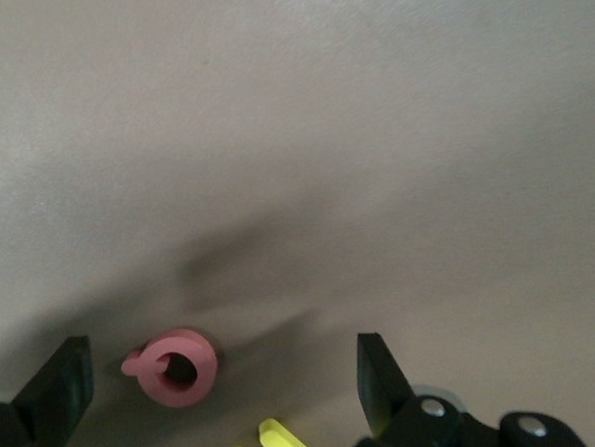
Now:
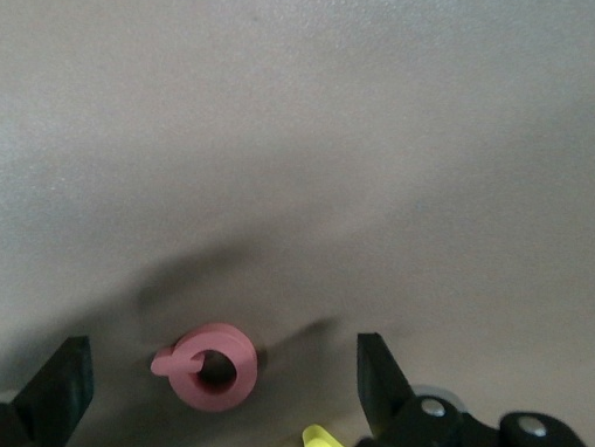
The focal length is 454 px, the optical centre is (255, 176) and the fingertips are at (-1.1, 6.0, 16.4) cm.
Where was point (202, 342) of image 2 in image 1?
[167, 345]
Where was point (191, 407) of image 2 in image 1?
[156, 403]
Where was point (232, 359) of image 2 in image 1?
[192, 361]
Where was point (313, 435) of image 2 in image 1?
[267, 428]
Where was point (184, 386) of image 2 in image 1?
[150, 385]
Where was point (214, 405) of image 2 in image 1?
[177, 401]
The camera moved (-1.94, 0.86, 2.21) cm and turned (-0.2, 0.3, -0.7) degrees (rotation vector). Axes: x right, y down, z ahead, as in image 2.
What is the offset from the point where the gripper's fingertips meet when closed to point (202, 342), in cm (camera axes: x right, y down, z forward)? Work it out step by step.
Same point in image 1: (167, 345)
Lens distortion: small
Without the rotation = (167, 345) rotated by (0.2, -0.3, 0.7) degrees = (163, 342)
Disparity in x = 163 − 202 = -39 px
Pixels from centre = 163 − 255 = -92 px
Depth = (focal length × move right − pixels from centre × move ahead) ÷ disparity = (454 × (-1.94) − (-92) × 2.21) ÷ (-39) = (-880.76 − (-203.32)) ÷ (-39) = -677.44 ÷ (-39) = 17.4 cm
Right of the camera = (x − centre x) × depth ÷ focal length = (202 − 255) × 17.4 ÷ 454 = -2.0 cm
Down from the camera = (y − centre y) × depth ÷ focal length = (342 − 176) × 17.4 ÷ 454 = 6.4 cm
From the fingertips = (right, down, depth) − fingertips = (-2.0, 6.4, 17.4) − (-1.1, 6.0, 16.4) = (-0.9, 0.4, 1.0) cm
Between the fingers? maybe
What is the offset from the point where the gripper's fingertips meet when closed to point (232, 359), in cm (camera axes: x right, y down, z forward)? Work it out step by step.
Same point in image 1: (192, 361)
Lens distortion: small
Without the rotation = (192, 361) rotated by (0.2, -0.3, 0.7) degrees = (187, 358)
Disparity in x = 187 − 232 = -45 px
Pixels from centre = 187 − 255 = -68 px
Depth = (focal length × move right − pixels from centre × move ahead) ÷ disparity = (454 × (-1.94) − (-68) × 2.21) ÷ (-45) = (-880.76 − (-150.28)) ÷ (-45) = -730.48 ÷ (-45) = 16.2 cm
Right of the camera = (x − centre x) × depth ÷ focal length = (232 − 255) × 16.2 ÷ 454 = -0.8 cm
Down from the camera = (y − centre y) × depth ÷ focal length = (359 − 176) × 16.2 ÷ 454 = 6.5 cm
From the fingertips = (right, down, depth) − fingertips = (-0.8, 6.5, 16.2) − (-1.1, 6.0, 16.4) = (0.3, 0.5, -0.2) cm
Between the fingers? yes
